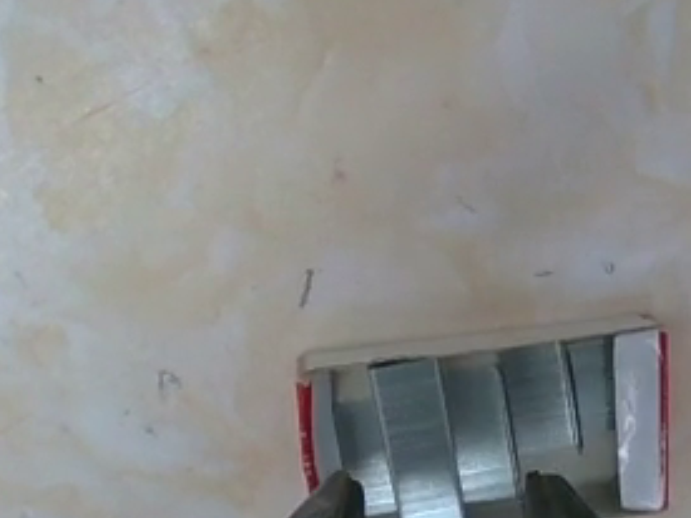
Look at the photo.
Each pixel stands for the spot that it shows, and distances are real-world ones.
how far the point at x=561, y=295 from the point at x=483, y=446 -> The segment joining the point at x=561, y=295 and the point at x=483, y=446 has a length of 3.2 cm.
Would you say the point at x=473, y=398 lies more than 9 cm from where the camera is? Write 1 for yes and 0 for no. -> 1
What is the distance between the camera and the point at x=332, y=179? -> The estimated depth of the point at x=332, y=179 from the camera is 17.8 cm.
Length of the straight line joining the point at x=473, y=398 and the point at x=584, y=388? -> Straight-line distance, the point at x=473, y=398 to the point at x=584, y=388: 2.1 cm.
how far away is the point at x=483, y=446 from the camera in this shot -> Seen from the camera, the point at x=483, y=446 lies at a depth of 18.5 cm.
